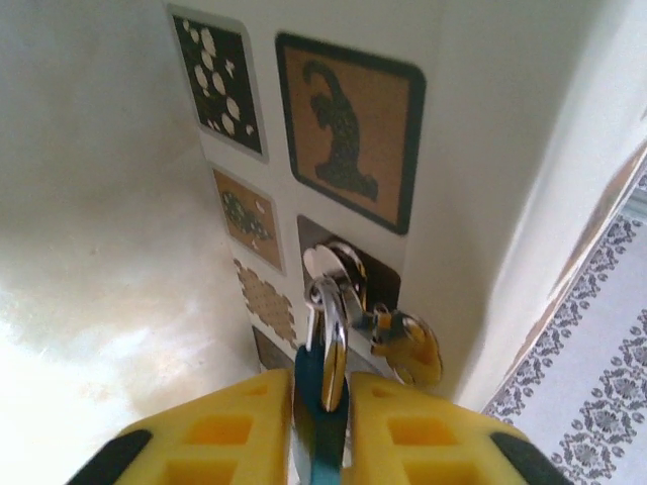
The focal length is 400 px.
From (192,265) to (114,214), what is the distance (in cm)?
3.2

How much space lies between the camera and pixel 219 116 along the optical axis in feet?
0.302

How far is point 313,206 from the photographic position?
8.2 cm

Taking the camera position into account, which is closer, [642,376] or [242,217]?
[242,217]

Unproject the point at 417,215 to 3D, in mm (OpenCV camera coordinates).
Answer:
(15, -5, 62)

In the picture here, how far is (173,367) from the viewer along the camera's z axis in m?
0.140

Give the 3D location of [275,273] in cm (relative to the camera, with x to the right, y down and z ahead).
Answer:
(-1.2, 0.8, 11.4)

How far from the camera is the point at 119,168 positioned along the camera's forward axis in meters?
0.093

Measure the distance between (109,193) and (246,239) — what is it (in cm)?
3.9

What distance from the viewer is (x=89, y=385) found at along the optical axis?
11.7 cm

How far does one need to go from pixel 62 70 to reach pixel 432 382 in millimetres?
94

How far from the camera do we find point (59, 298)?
0.319 ft

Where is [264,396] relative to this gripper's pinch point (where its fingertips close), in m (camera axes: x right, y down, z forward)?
(-0.011, -0.005, -0.016)

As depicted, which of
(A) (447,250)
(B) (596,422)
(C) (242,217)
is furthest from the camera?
(B) (596,422)

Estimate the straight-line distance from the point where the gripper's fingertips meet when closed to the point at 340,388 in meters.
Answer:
0.018

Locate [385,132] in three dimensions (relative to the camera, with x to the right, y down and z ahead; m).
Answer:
(0.010, -0.017, 0.060)

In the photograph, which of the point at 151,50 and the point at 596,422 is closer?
the point at 151,50

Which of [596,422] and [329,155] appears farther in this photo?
[596,422]

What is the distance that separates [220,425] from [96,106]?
6.9 centimetres

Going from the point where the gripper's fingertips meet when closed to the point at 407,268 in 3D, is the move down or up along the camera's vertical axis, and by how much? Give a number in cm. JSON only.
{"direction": "up", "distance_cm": 3.0}

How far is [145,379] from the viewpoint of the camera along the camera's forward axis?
0.132 m

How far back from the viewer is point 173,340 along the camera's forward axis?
0.438ft

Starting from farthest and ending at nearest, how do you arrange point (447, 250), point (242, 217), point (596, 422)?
point (596, 422), point (242, 217), point (447, 250)

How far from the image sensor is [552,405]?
622 millimetres

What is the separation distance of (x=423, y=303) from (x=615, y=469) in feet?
2.335

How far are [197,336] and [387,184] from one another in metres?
0.104

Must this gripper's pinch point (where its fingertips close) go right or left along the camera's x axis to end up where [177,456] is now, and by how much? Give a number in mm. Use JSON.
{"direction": "left", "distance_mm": 21}
